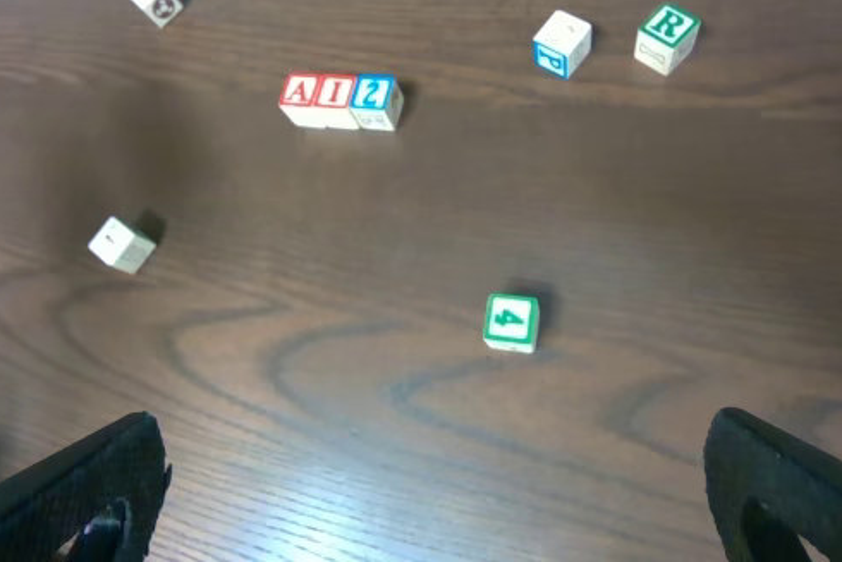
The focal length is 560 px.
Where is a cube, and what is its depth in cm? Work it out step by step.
Location: (512, 310)
Opposite edges: (484, 319), (539, 326)
Size in the image = √((539 - 484)² + (326 - 319)²) = 55 px
True size ≈ 3.3 cm
Distance from the camera = focal length · true size / size in the image = 560 · 3.3 / 55 = 33.6 cm
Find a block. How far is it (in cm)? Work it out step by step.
Location: (665, 31)
Opposite edges: (641, 25), (690, 50)
Size in the image = √((690 - 641)² + (50 - 25)²) = 55 px
True size ≈ 3.9 cm
Distance from the camera = focal length · true size / size in the image = 560 · 3.9 / 55 = 39.7 cm
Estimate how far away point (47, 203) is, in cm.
50.1
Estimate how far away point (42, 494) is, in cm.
6.8
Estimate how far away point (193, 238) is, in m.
0.450
